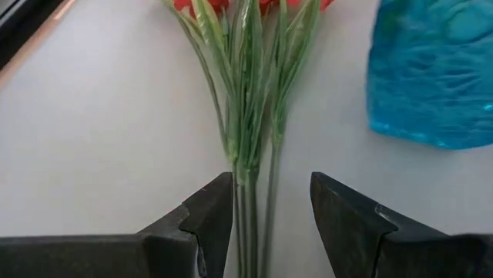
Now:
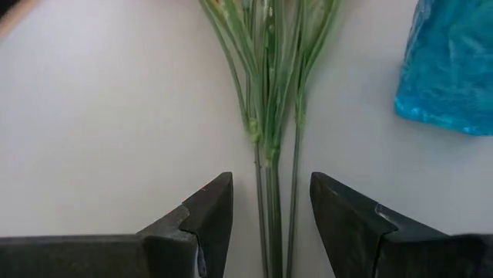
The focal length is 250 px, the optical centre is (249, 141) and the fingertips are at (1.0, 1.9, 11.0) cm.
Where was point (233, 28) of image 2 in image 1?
[213, 56]
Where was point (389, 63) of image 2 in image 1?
[360, 86]
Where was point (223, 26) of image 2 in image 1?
[205, 51]
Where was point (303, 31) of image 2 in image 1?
[279, 54]
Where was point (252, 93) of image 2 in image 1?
[231, 113]
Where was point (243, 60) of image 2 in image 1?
[222, 83]
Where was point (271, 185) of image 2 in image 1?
[248, 199]
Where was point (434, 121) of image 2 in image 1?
[407, 136]
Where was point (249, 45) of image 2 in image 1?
[228, 70]
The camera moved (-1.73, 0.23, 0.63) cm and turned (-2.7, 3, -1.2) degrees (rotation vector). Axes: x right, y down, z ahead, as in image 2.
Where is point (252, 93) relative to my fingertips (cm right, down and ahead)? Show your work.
Same point in image 1: (231, 113)
Lens distortion: small
Corrected for the turn = (231, 113) rotated by (2.7, -3, 1.2) degrees = (218, 100)
Disparity in x = 218 - 252 = -34 px
Pixels from centre = 218 - 249 = -31 px
Depth = (focal length * move right - pixels from centre * move ahead) / disparity = (250 * (-1.73) - (-31) * 0.63) / (-34) = (-432.5 - (-19.53)) / (-34) = -412.97 / (-34) = 12.1 cm
Right of the camera = (x - centre x) * depth / focal length = (252 - 249) * 12.1 / 250 = 0.1 cm
Down from the camera = (y - centre y) * depth / focal length = (93 - 141) * 12.1 / 250 = -2.3 cm
Offset = (right, down, depth) - fingertips = (0.1, -2.3, 12.1) - (1.0, 1.9, 11.0) = (-0.9, -4.2, 1.1) cm
Between the fingers? no
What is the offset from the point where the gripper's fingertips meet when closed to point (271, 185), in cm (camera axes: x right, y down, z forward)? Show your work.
Same point in image 1: (248, 199)
Lens distortion: small
Corrected for the turn = (248, 199) rotated by (2.7, -3, 1.2) degrees = (234, 187)
Disparity in x = 234 - 271 = -37 px
Pixels from centre = 234 - 249 = -15 px
Depth = (focal length * move right - pixels from centre * move ahead) / disparity = (250 * (-1.73) - (-15) * 0.63) / (-37) = (-432.5 - (-9.45)) / (-37) = -423.05 / (-37) = 11.4 cm
Right of the camera = (x - centre x) * depth / focal length = (271 - 249) * 11.4 / 250 = 1.0 cm
Down from the camera = (y - centre y) * depth / focal length = (185 - 141) * 11.4 / 250 = 2.0 cm
Offset = (right, down, depth) - fingertips = (1.0, 2.0, 11.4) - (1.0, 1.9, 11.0) = (0.0, 0.1, 0.4) cm
Between the fingers? yes
